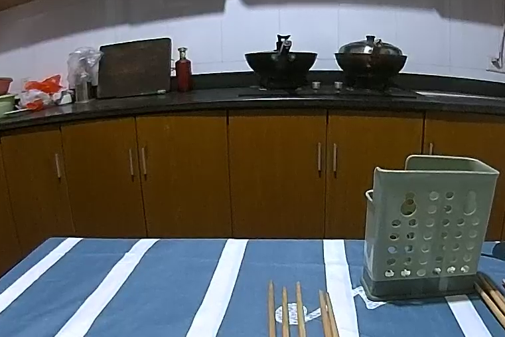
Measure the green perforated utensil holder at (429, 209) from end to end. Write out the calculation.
True size ≈ 15.8 cm
Edge pixels: (427, 296), (433, 156)
Size in pixels = √((433 - 427)² + (296 - 156)²) = 140 px
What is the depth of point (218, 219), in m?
1.68
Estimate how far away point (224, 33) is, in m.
1.93
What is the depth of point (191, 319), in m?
0.40
